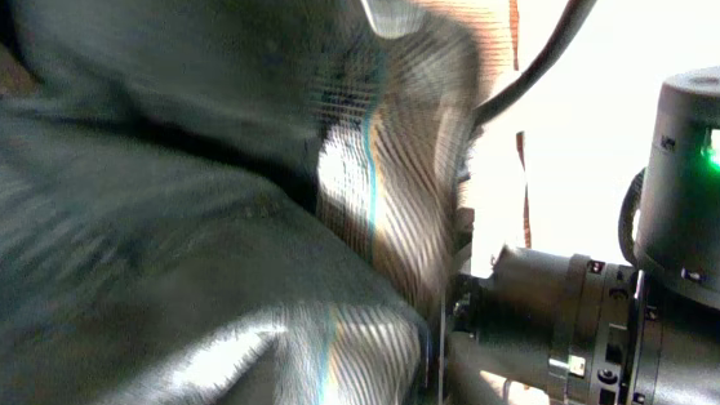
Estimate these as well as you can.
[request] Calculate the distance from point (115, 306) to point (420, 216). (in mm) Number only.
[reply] 118
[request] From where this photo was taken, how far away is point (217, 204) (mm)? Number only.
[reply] 180
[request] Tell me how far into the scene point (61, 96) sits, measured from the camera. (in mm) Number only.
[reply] 170
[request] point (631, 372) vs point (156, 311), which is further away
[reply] point (156, 311)
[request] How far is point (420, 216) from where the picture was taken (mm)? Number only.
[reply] 149
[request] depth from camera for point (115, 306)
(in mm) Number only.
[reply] 157
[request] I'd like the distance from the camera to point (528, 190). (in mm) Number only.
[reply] 300
